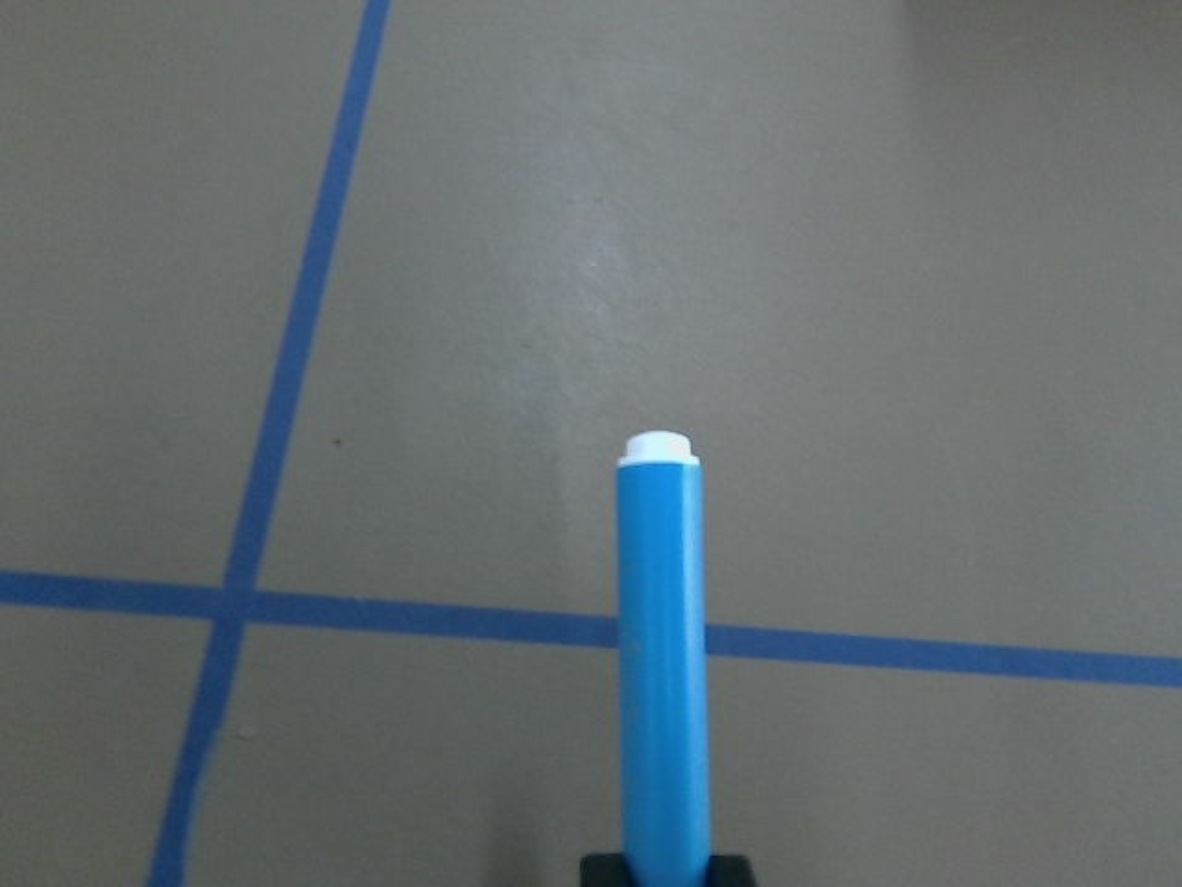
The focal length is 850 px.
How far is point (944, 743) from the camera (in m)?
0.28
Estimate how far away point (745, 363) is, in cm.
32.3
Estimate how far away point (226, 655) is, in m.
0.26
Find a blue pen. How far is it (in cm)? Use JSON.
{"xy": [658, 479], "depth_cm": 16.1}
